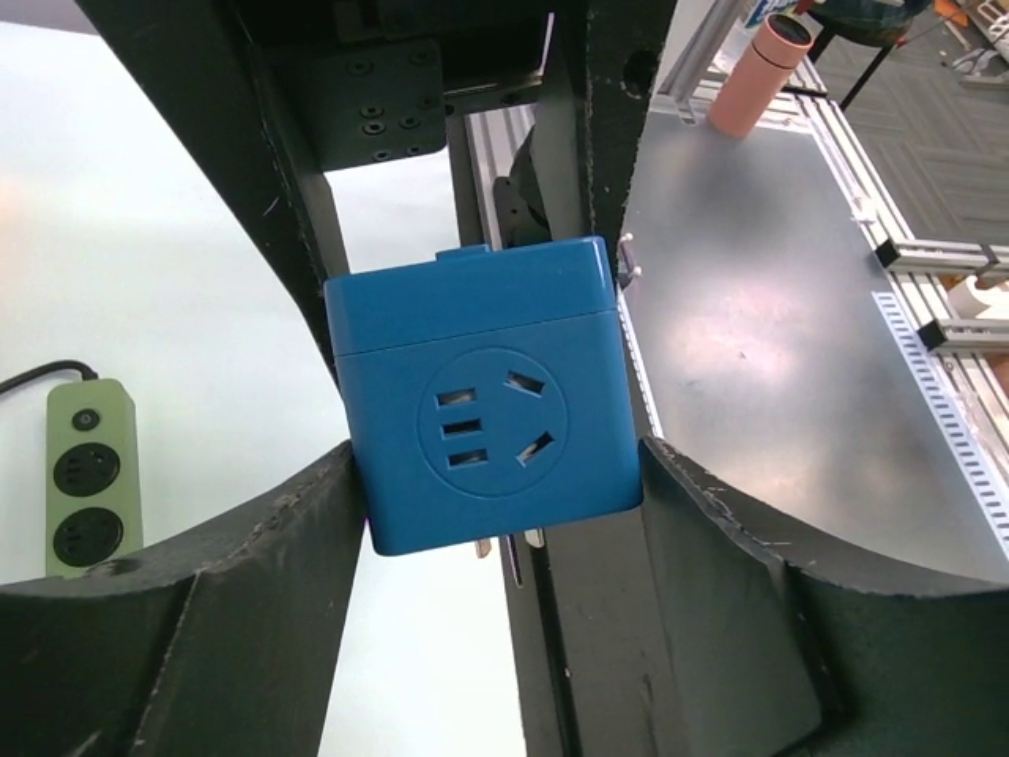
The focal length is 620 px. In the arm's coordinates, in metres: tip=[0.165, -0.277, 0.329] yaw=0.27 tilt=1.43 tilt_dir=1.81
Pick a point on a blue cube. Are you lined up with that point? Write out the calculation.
Blue cube: pixel (481, 371)
Spot straight below the gripper: (502, 456)
Gap right in the picture ≈ -0.010 m
Gap up in the picture ≈ 0.007 m
Picture right, in the arm's axes = (cos(yaw), sin(yaw)) = (cos(0.27), sin(0.27)) = (0.964, 0.267)
Picture up, in the arm's axes = (-sin(yaw), cos(yaw)) = (-0.267, 0.964)
Move = gap right · picture right + gap up · picture up = -0.010 · (0.964, 0.267) + 0.007 · (-0.267, 0.964) = (-0.012, 0.004) m
Target = tip + move = (0.165, -0.277) + (-0.012, 0.004) = (0.153, -0.273) m
Distance to move = √((-0.012)² + 0.004²) = 0.013 m
Lined up (within 0.02 m)? 0.013 < 0.02, so yes
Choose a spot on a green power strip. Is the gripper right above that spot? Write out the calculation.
Green power strip: pixel (92, 466)
Spot straight below the gripper: (502, 456)
Gap right in the picture ≈ -0.210 m
Gap up in the picture ≈ 0.100 m
Picture right, in the arm's axes = (cos(yaw), sin(yaw)) = (cos(0.27), sin(0.27)) = (0.964, 0.267)
Picture up, in the arm's axes = (-sin(yaw), cos(yaw)) = (-0.267, 0.964)
Move = gap right · picture right + gap up · picture up = -0.210 · (0.964, 0.267) + 0.100 · (-0.267, 0.964) = (-0.229, 0.040) m
Target = tip + move = (0.165, -0.277) + (-0.229, 0.040) = (-0.064, -0.237) m
Distance to move = √((-0.229)² + 0.040²) = 0.232 m
Lined up (within 0.02 m)? 0.232 ≥ 0.02, so no
